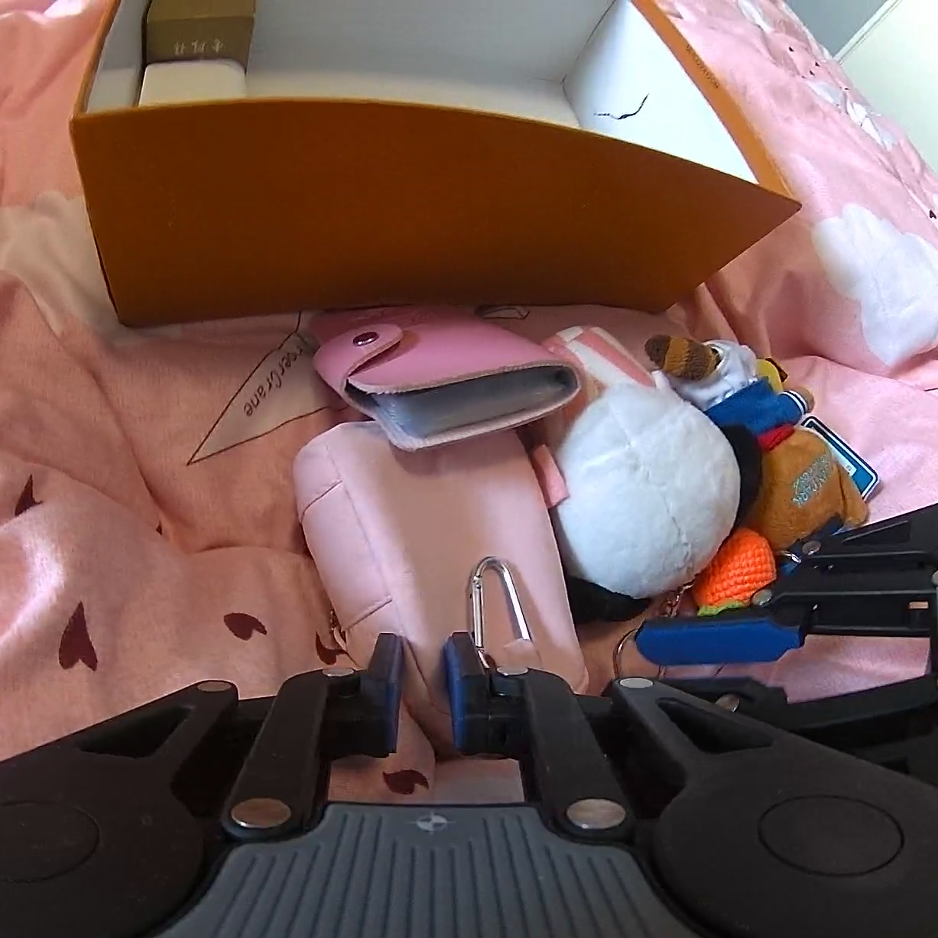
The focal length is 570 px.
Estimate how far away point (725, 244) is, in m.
0.231
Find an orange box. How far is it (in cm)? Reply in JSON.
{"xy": [409, 150], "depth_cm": 15.1}
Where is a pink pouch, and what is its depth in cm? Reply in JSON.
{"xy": [400, 529], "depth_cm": 17.2}
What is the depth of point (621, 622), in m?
0.210
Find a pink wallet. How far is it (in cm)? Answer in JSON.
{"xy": [434, 374], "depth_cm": 18.2}
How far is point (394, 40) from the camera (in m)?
0.274
